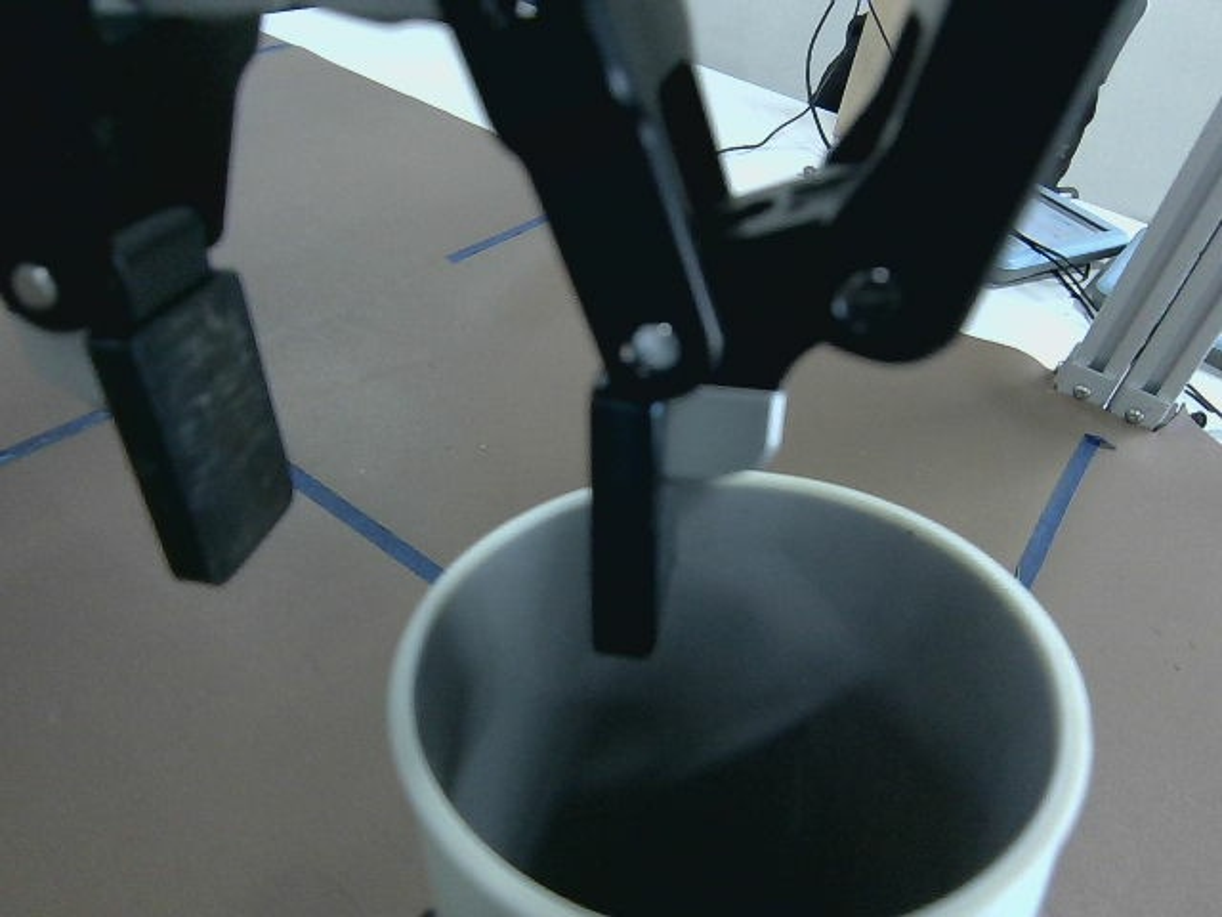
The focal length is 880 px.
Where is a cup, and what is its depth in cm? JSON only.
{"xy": [850, 730], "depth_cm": 14.6}
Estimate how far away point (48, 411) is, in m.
0.429
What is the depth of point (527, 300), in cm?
56.9
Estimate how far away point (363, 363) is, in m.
0.494
